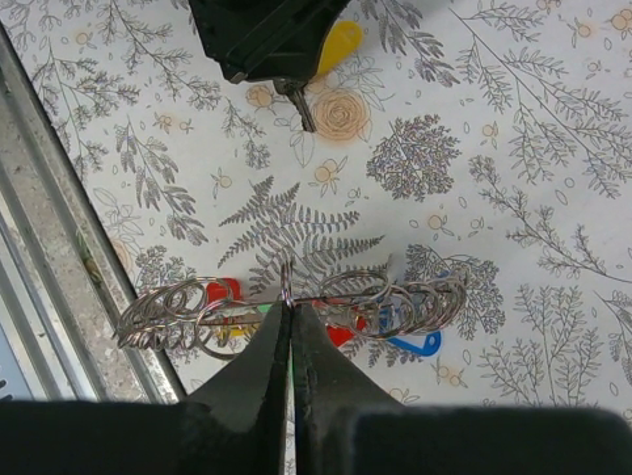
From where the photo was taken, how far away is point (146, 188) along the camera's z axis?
355mm

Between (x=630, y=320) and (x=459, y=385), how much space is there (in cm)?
11.3

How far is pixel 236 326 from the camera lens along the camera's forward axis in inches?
13.15

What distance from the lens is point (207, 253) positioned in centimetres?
34.5

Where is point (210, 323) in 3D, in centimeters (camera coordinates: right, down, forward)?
(-6.8, 5.6, 32.9)

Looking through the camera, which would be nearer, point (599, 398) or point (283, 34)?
point (283, 34)

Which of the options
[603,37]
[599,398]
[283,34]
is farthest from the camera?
[603,37]

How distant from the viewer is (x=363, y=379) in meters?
0.09

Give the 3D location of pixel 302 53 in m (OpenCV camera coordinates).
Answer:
(-0.009, -0.110, 0.308)

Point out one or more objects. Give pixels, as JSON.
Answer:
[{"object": "keyring", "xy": [396, 301]}]

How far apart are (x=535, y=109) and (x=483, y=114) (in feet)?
0.11

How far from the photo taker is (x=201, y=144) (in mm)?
358

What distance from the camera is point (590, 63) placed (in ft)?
1.16

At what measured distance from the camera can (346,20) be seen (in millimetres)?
367

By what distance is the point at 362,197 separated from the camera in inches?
13.62

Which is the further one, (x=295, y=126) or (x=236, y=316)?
(x=295, y=126)

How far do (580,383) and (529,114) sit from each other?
0.577ft

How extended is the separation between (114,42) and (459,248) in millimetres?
288
